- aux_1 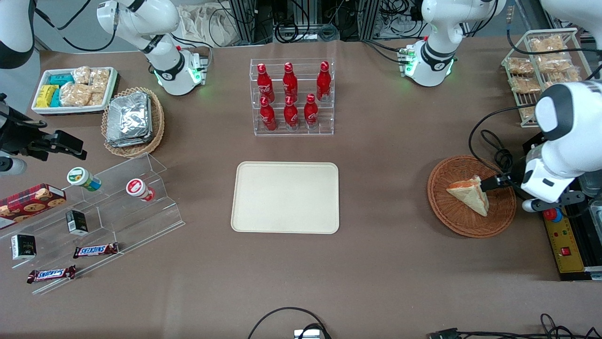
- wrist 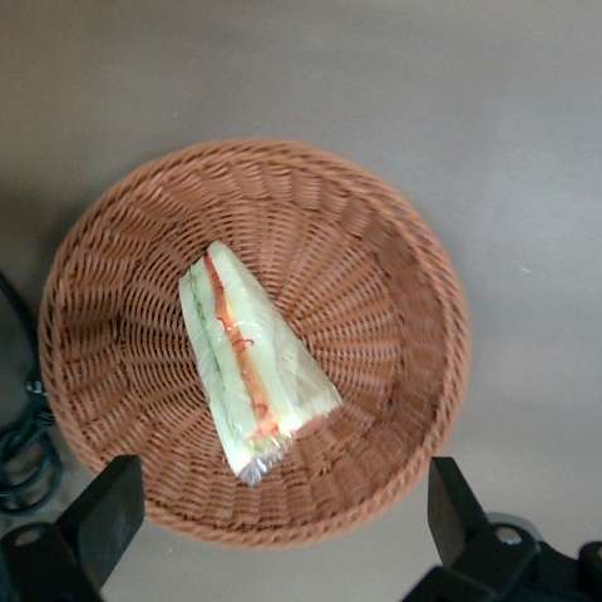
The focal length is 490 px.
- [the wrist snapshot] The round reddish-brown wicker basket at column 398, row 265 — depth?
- 0.345 m
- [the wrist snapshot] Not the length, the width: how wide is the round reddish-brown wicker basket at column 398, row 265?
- 0.289 m
